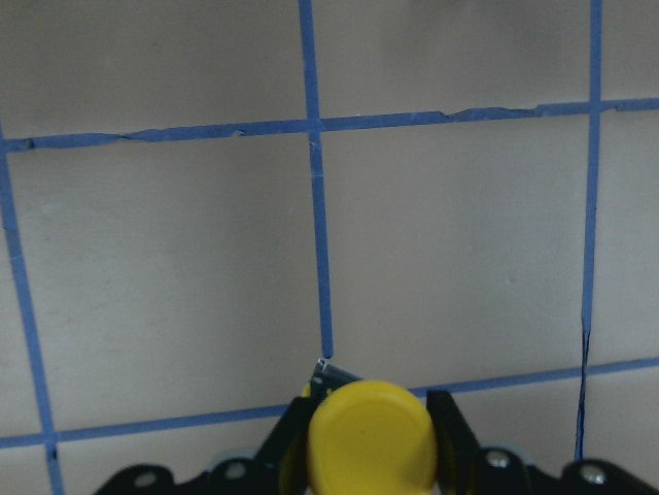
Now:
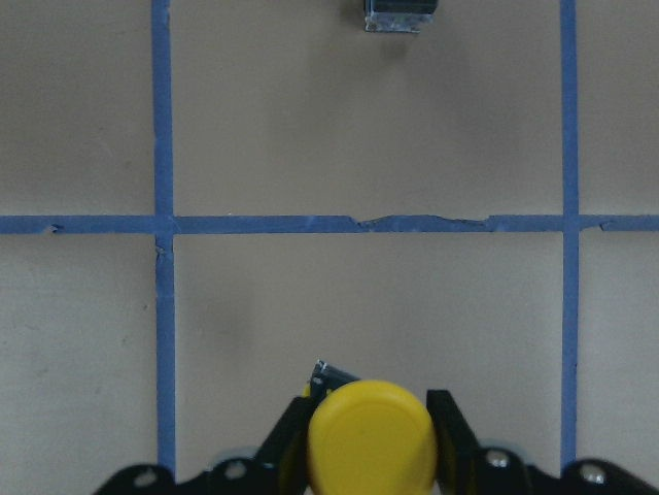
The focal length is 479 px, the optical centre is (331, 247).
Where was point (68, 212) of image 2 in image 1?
[248, 120]
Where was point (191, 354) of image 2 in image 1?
[336, 214]
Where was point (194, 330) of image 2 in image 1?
[338, 198]
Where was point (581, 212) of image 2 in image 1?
[602, 98]
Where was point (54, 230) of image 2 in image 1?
[240, 134]
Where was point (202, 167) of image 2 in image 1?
[337, 81]
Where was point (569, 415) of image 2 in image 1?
[591, 243]
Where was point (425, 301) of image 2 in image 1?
[493, 169]
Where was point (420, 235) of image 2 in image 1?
[489, 122]
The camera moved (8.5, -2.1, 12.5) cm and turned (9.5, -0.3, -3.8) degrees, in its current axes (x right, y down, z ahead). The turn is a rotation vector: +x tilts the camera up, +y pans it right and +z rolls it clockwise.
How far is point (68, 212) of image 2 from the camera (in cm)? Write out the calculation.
In image 1: (248, 120)
Lens distortion: small
With the camera's turn undone = (248, 120) rotated by (-9.5, 0.3, 3.8) degrees = (259, 197)
Parallax in x = 259 - 68 = 191 px
Pixels from centre = 259 - 331 = -72 px
Depth = (focal length × move right - pixels from centre × move ahead) / parallax = (479 × 8.5 - (-72) × 12.5) / 191 = (4071.5 - (-900)) / 191 = 4971.5 / 191 = 26.0 cm
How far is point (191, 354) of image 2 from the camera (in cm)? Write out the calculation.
In image 1: (336, 214)
Lens distortion: small
With the camera's turn undone = (336, 214) rotated by (-9.5, 0.3, 3.8) degrees = (338, 294)
Parallax in x = 338 - 191 = 147 px
Pixels from centre = 338 - 331 = 7 px
Depth = (focal length × move right - pixels from centre × move ahead) / parallax = (479 × 8.5 - 7 × 12.5) / 147 = (4071.5 - 87.5) / 147 = 3984 / 147 = 27.1 cm
